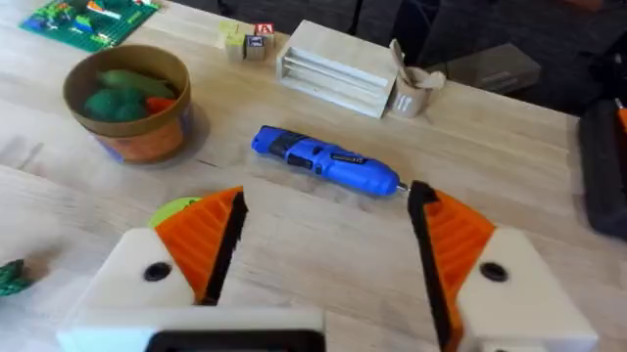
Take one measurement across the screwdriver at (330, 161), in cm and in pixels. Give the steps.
Actual span ≈ 4.8 cm
Opposite edges: (324, 178), (336, 145)
Span in the image = √((336 − 324)² + (178 − 145)²) = 35 px
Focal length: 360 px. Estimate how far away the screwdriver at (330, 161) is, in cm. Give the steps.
Depth = focal length × actual span / span in the image = 360 × 4.8 / 35 = 49.4 cm
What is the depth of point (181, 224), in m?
0.14
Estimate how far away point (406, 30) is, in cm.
152.8
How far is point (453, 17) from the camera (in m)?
2.02
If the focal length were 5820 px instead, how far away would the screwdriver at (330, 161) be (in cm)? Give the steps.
Depth = focal length × actual span / span in the image = 5820 × 4.8 / 35 = 798.2 cm
